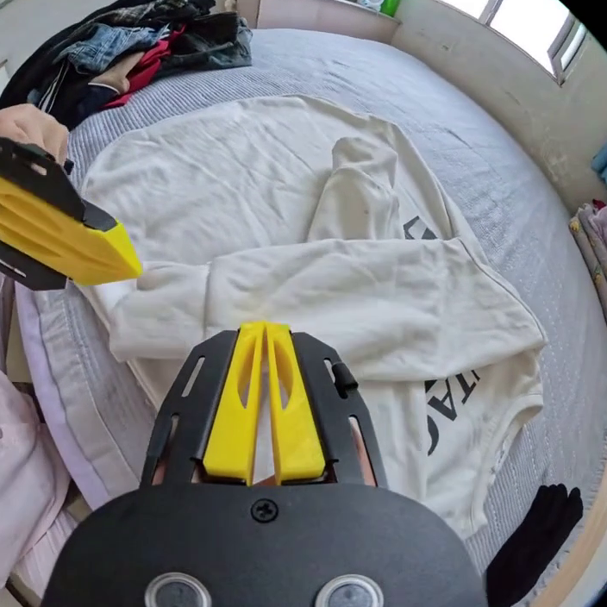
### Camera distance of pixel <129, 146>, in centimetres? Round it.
roughly 25 centimetres

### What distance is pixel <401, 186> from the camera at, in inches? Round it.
roughly 13 inches

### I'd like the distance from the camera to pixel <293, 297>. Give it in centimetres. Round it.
roughly 19 centimetres

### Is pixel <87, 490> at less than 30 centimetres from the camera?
yes

